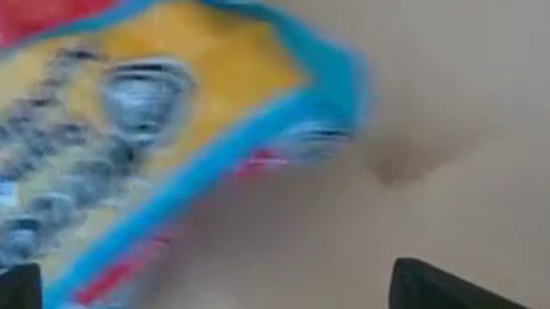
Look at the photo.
> What's the z-distance of the point at (398,8) from the camera?
Around 14.6 cm
> I'm wondering how far the point at (19,286) is from the point at (223,124).
Around 4.8 cm
> Which one is less deep in the scene, the point at (19,286) or the point at (234,65)?
The point at (19,286)
> Give me the direct distance from the point at (398,8) to the point at (416,142).
Around 3.1 cm
> What is the distance between the camera and the point at (453,22)?
Around 14.2 cm
> does the point at (181,228) exceed 38 cm in distance from the camera
Reply YES or NO.
NO
